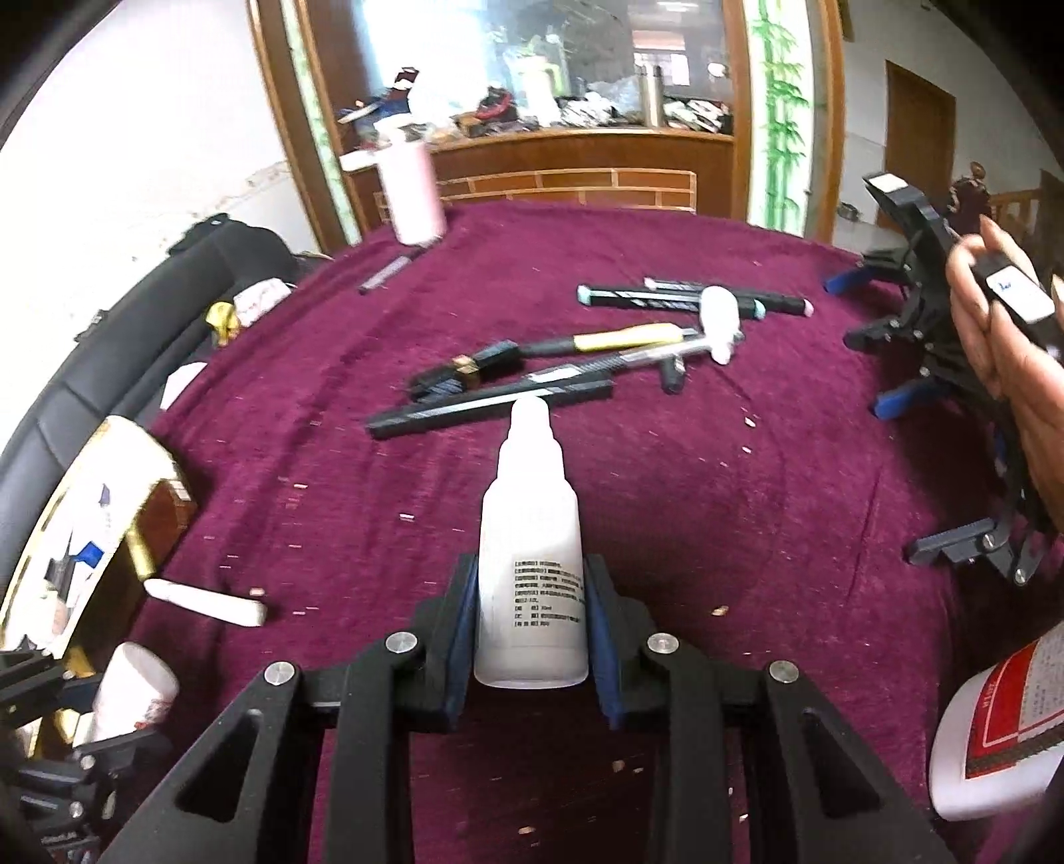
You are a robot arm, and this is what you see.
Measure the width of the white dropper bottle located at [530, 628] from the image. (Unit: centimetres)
2.8cm.
